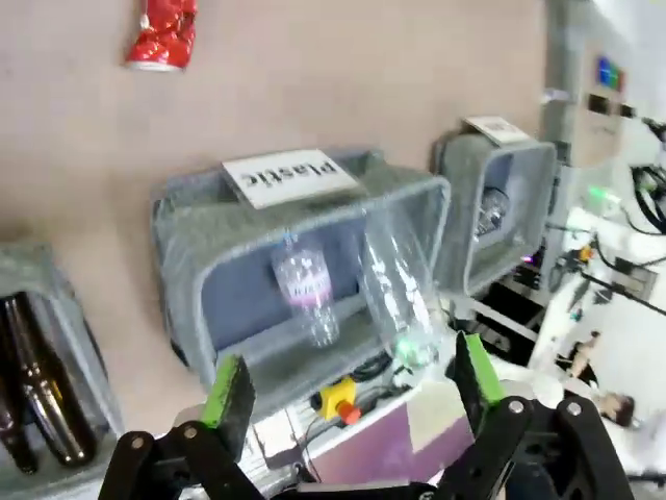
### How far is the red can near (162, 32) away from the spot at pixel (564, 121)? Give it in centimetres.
175.9

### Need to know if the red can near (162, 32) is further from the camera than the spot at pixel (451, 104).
no

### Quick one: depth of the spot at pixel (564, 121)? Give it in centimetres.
143.5

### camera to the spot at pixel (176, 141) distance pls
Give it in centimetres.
30.3

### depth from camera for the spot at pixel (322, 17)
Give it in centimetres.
33.9

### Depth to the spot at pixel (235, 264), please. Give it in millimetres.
380

